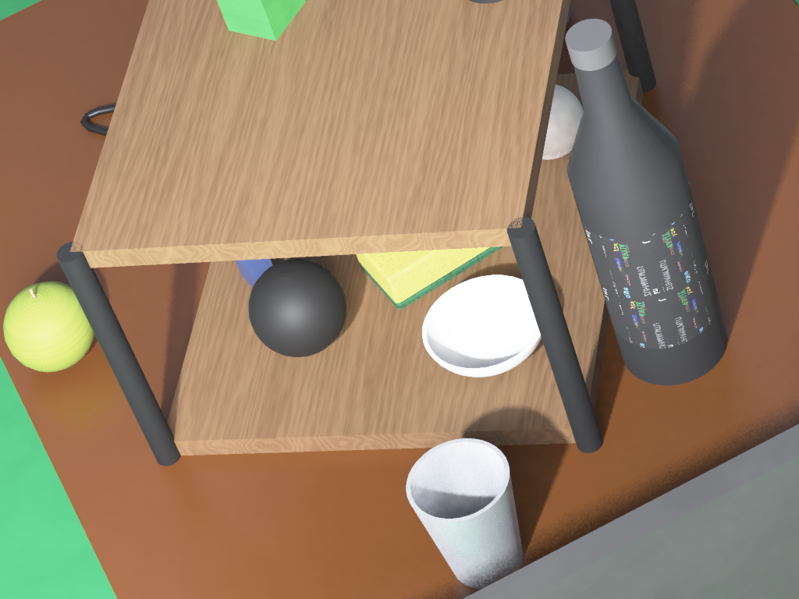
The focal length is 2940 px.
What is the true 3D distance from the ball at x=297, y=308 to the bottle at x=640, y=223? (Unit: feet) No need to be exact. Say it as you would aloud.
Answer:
one foot
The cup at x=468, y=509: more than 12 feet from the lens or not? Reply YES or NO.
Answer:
NO
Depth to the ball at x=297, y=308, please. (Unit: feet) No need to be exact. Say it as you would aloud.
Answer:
seven feet
